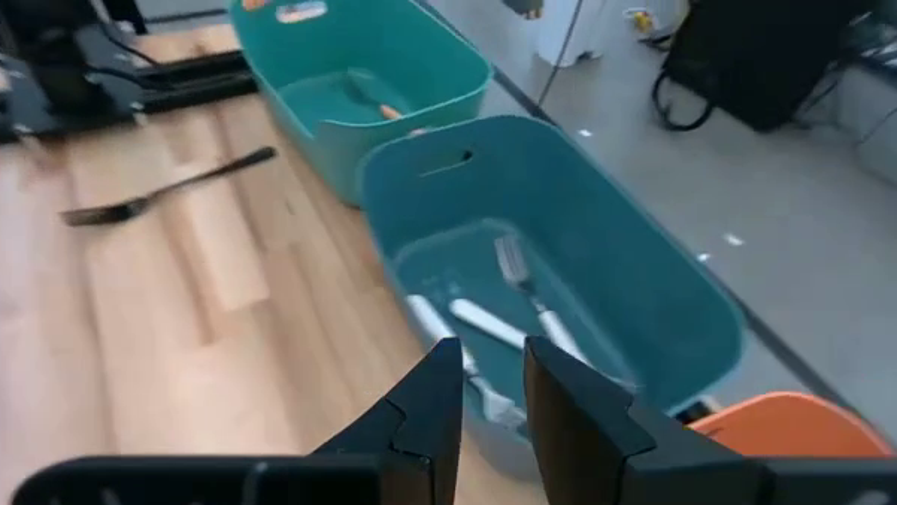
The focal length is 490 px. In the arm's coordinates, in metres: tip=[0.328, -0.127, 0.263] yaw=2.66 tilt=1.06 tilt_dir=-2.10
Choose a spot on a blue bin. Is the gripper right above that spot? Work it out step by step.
Blue bin: at (575, 194)
Where the gripper would land: below the image
Error right in the image: about 0.111 m
Error up in the image: about 0.265 m
Image right, in the arm's axes = (cos(yaw), sin(yaw)) = (cos(2.66), sin(2.66)) = (-0.886, 0.463)
Image up, in the arm's axes = (-sin(yaw), cos(yaw)) = (-0.463, -0.886)
Move = error right * image right + error up * image up = 0.111 * (-0.886, 0.463) + 0.265 * (-0.463, -0.886) = (-0.221, -0.183) m
Goal = tip + move = (0.328, -0.127) + (-0.221, -0.183) = (0.107, -0.310) m
Distance to move = sqrt((-0.221)^2 + (-0.183)^2) = 0.287 m
Lined up (within 0.02 m)? 0.287 >= 0.02, so no
